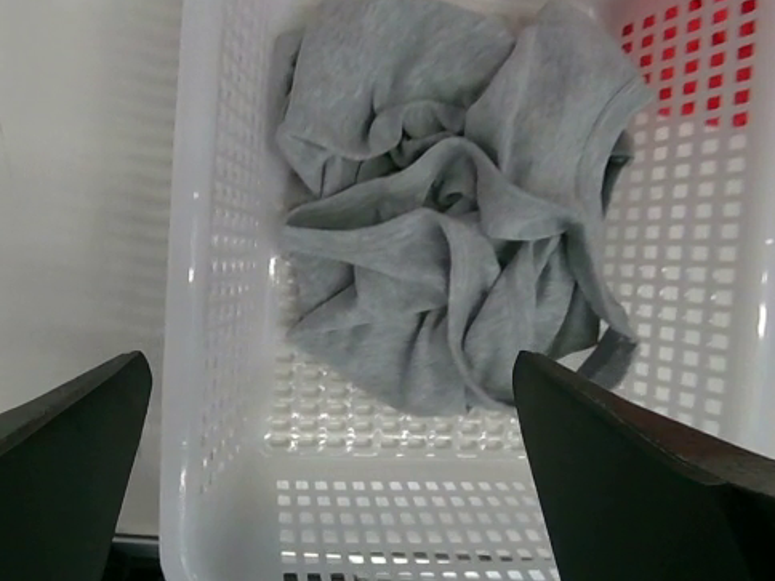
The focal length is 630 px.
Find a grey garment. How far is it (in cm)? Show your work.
Location: (449, 143)
Endpoints: (448, 413), (466, 12)
Span in pixels = sqrt((466 - 448)**2 + (413 - 12)**2) = 401 px
Actual span ~ 20.4 cm
Distance from the camera = focal length * actual span / span in pixels = 630 * 20.4 / 401 = 32.0 cm
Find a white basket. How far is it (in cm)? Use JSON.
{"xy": [327, 516], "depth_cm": 31.9}
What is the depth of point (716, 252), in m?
0.296
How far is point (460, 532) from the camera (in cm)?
31.6
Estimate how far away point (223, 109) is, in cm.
25.8
